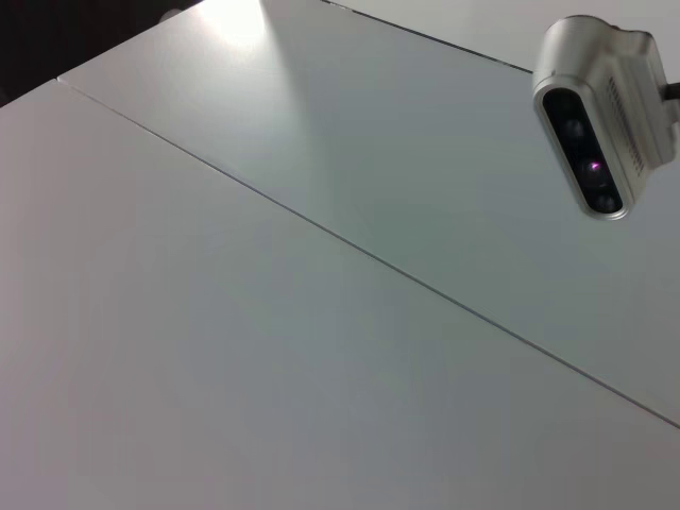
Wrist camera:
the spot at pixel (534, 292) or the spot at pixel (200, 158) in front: the spot at pixel (534, 292)
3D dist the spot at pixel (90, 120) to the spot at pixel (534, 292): 537mm
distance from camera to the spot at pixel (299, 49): 855mm
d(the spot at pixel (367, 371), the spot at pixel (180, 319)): 174mm
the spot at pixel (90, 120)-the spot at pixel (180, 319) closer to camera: the spot at pixel (180, 319)
